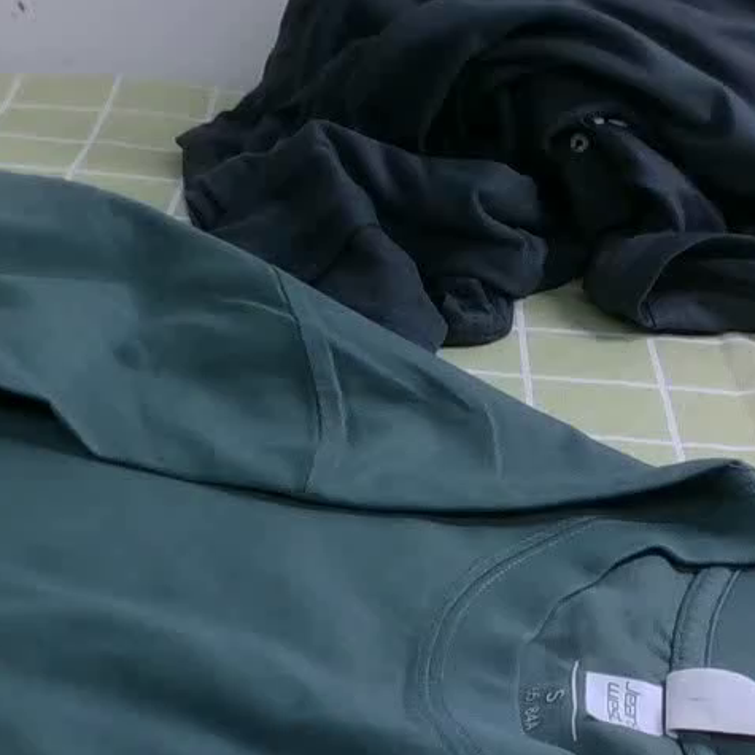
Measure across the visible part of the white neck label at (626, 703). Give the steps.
Real span ≈ 2.1 cm
Edges: (579, 691), (662, 712)
Span in the image = sqrt((662 - 579)^2 + (712 - 691)^2) = 86 px
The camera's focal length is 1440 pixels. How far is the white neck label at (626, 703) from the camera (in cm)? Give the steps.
Distance = focal length * real span / span in the image = 1440 * 2.1 / 86 = 35.2 cm
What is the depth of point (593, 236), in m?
0.565
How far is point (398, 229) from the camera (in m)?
0.546
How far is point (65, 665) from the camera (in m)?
0.357
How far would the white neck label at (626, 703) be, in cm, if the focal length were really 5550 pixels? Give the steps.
Distance = focal length * real span / span in the image = 5550 * 2.1 / 86 = 135.5 cm
